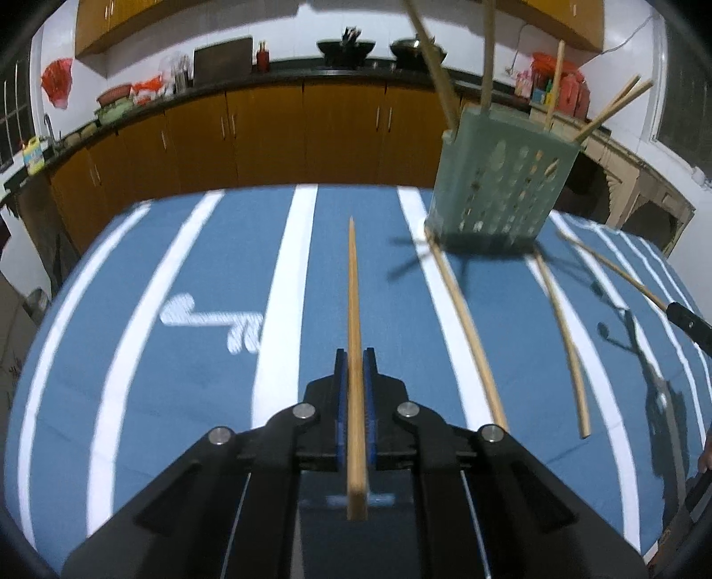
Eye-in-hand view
| depth at the green holder at pixel 503,177 | 20.1 cm |
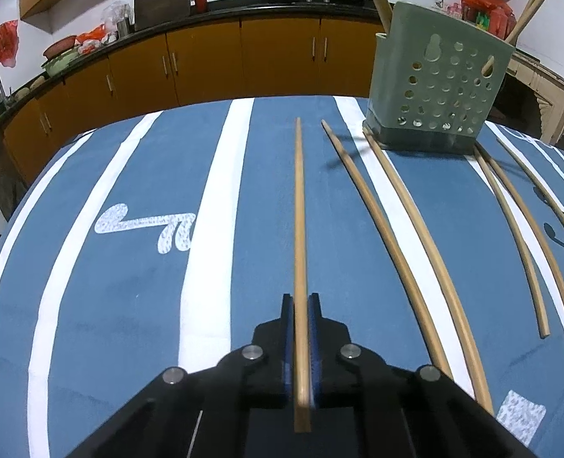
| depth at the surface at 112,96 | 112.6 cm |
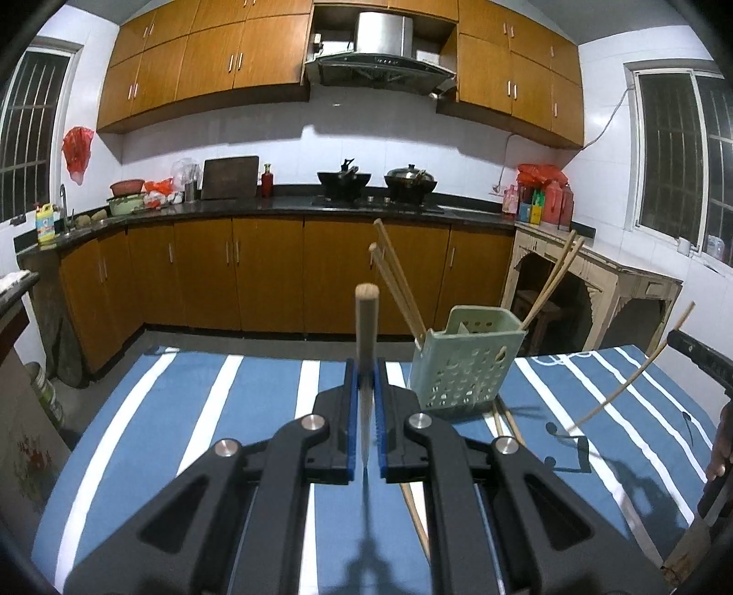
| depth at the blue cloth at pixel 226,412 | 32.7 cm |
